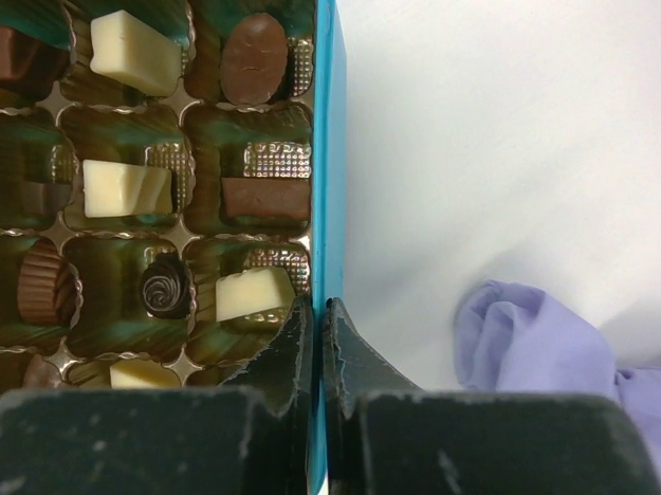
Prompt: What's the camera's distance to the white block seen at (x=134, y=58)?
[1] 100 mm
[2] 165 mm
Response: [2]

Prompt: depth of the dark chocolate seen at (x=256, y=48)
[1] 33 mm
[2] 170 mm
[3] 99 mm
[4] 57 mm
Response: [2]

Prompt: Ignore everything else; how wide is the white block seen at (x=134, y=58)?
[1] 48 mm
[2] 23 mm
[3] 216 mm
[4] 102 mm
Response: [2]

